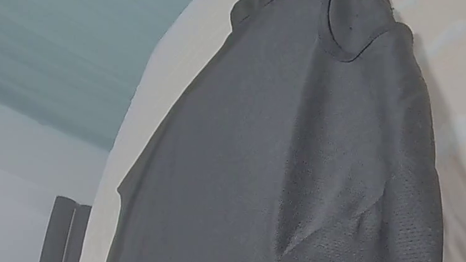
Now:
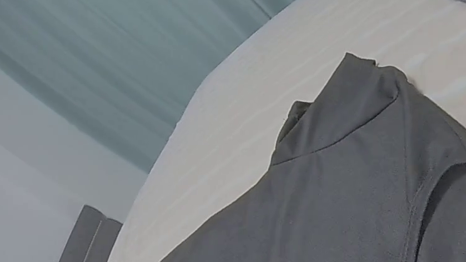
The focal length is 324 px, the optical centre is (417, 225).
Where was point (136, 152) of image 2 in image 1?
[101, 137]
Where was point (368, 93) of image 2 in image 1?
out of view
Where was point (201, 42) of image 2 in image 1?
[150, 14]
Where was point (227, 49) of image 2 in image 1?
[175, 15]
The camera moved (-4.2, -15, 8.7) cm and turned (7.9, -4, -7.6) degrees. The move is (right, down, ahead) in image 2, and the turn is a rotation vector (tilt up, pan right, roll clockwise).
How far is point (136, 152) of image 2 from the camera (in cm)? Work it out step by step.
Same point in image 1: (101, 137)
Lens distortion: too large to triangulate
Depth by eye ≈ 194.7 cm
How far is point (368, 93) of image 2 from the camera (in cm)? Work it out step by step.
Same point in image 1: out of view, so can't triangulate
Depth by eye ≈ 31.2 cm
